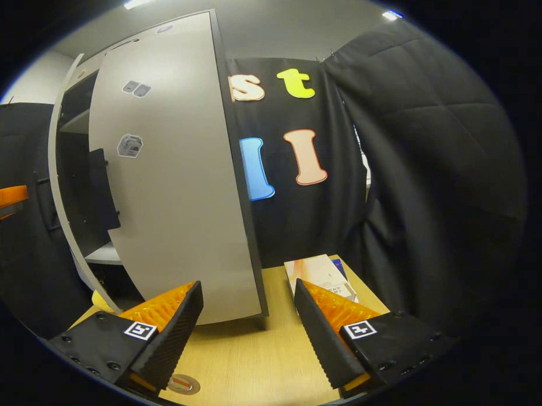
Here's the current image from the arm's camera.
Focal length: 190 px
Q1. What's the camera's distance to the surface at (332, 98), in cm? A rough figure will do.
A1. about 86 cm

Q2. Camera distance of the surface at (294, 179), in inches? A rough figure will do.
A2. about 35 in

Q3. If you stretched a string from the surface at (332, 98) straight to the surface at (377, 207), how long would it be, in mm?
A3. about 713 mm

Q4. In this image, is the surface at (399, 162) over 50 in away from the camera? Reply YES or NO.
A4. NO

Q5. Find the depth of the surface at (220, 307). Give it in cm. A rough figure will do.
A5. about 34 cm

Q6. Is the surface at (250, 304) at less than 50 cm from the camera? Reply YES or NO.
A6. YES

